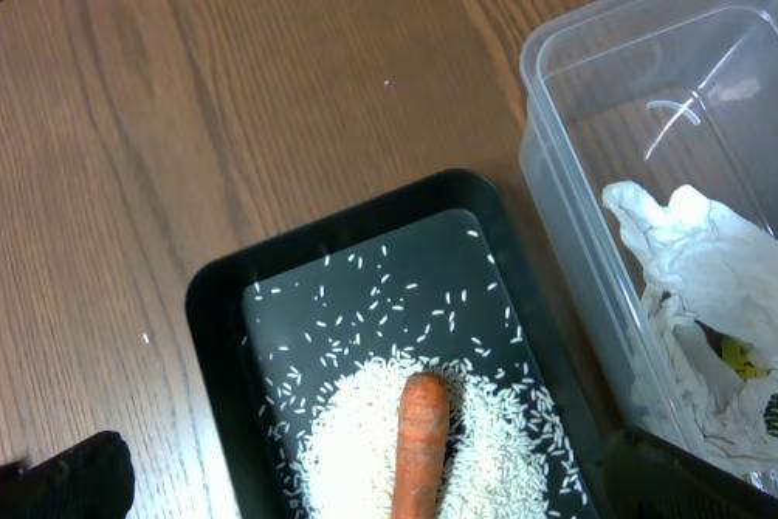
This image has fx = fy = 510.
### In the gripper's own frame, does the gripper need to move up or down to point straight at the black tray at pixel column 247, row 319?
down

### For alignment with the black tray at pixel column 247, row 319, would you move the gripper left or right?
left

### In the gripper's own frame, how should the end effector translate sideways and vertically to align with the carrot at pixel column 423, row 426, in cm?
3.2 cm right, 11.5 cm down

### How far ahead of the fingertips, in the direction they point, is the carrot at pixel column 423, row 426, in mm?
134 mm

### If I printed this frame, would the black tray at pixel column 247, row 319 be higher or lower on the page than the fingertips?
higher

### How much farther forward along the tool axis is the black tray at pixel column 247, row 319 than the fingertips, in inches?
8.0 in

